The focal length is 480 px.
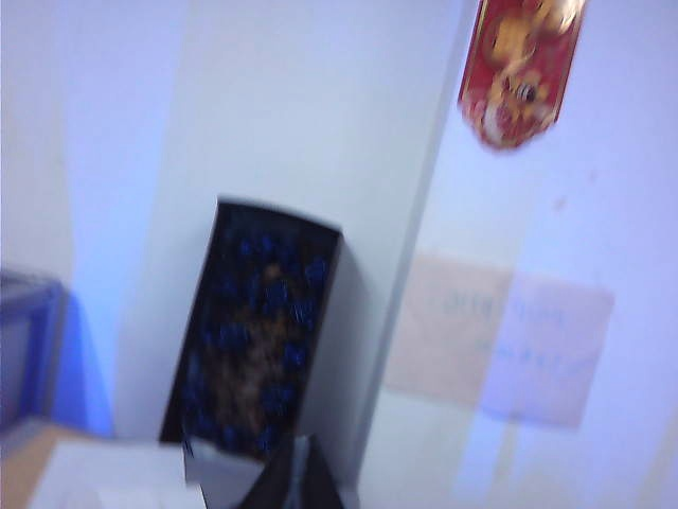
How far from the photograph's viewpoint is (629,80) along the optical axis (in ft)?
2.177

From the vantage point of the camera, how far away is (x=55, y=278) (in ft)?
2.999

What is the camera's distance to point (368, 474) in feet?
2.437

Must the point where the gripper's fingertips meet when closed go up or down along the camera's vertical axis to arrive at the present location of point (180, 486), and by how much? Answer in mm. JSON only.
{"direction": "down", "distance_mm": 236}

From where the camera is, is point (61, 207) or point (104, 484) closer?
point (104, 484)

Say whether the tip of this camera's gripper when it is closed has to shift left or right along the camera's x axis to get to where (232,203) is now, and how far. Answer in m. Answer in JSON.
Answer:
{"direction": "left", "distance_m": 0.177}

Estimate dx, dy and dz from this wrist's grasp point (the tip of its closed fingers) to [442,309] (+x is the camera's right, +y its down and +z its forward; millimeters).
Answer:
(152, 45, 612)

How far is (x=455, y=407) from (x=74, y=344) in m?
0.721

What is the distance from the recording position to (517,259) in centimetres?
69.6

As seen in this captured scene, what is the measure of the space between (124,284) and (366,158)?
0.514 metres

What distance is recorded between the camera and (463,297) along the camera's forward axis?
2.312 ft

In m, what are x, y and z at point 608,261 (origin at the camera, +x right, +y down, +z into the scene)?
(0.376, 0.012, 0.691)

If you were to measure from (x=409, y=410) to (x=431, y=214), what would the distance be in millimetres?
296

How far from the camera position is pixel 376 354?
0.911 meters

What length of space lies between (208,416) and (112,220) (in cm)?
40.7

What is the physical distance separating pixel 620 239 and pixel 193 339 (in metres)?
0.674

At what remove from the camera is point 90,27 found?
85.6cm

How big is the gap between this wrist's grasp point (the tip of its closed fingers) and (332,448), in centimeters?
90.4

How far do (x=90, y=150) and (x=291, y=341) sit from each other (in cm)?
51.1

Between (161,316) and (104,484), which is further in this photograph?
(161,316)

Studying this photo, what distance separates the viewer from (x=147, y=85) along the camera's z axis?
0.868 metres

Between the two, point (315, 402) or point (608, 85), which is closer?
point (608, 85)

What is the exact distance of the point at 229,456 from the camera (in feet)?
2.495

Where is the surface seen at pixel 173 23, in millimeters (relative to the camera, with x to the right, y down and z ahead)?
(-301, -401, 849)

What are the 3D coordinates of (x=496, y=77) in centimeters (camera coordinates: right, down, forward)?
(20.9, -24.2, 66.9)
